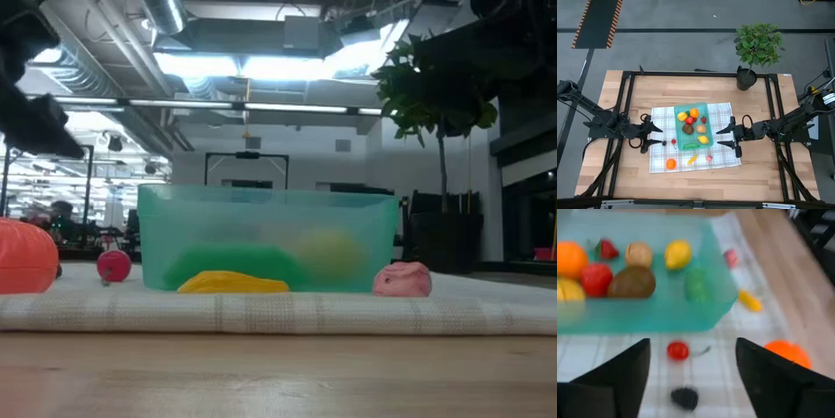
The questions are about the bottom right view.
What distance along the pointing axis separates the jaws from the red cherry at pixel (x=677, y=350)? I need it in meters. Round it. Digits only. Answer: 0.09
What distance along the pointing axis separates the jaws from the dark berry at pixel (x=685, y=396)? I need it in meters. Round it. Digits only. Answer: 0.05
